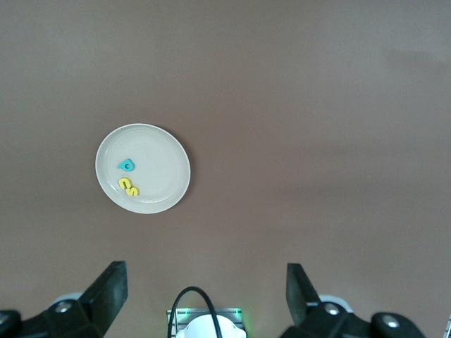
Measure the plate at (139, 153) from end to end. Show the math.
True size: about 19.6 cm
Endpoints: (96, 169), (189, 169)
Size in the image = 189 - 96 = 93 px
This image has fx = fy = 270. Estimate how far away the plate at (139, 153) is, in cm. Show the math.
Distance = focal length * true size / size in the image = 270 * 19.6 / 93 = 56.9 cm
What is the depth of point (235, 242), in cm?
65.3
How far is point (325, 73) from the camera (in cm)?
54.2
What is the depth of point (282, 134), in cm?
57.7
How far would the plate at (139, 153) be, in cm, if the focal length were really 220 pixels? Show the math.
Distance = focal length * true size / size in the image = 220 * 19.6 / 93 = 46.4 cm
